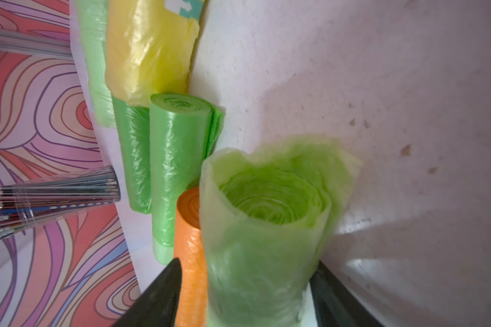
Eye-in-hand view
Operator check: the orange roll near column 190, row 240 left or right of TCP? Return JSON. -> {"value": "left"}
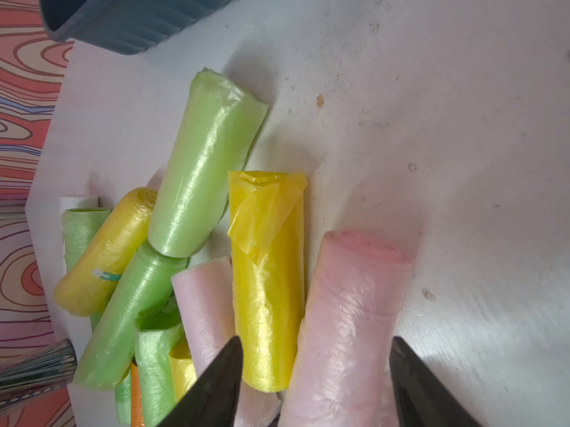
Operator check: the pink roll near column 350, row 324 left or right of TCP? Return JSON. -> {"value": "right"}
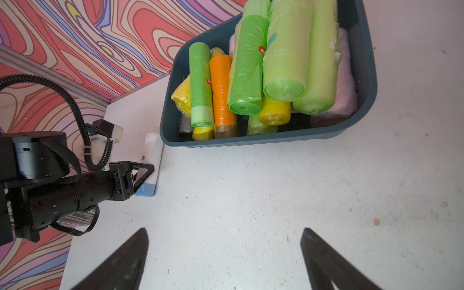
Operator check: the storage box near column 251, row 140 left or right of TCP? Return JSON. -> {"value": "right"}
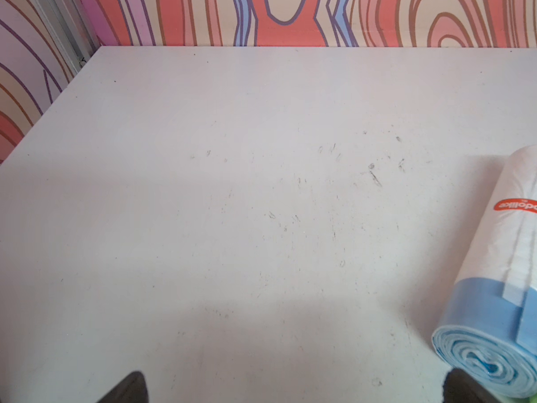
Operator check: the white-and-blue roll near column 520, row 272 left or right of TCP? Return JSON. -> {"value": "right"}
